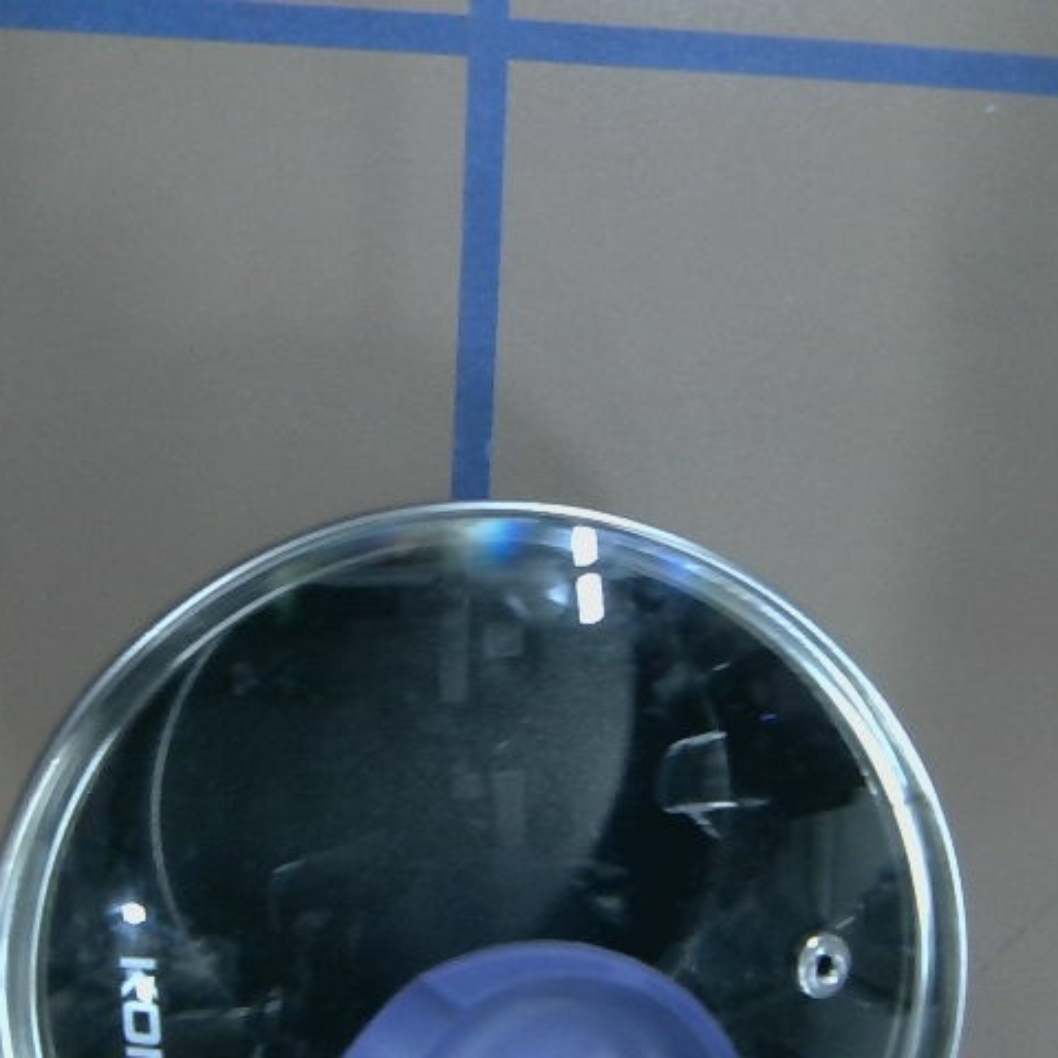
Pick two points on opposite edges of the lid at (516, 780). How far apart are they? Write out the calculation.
Real size ≈ 18.6 cm
Edge pixels: (34, 780), (926, 780)
Size in pixels = 926 - 34 = 892 px
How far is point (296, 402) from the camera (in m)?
0.259
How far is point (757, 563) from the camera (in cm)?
27.2
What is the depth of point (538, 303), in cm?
26.1
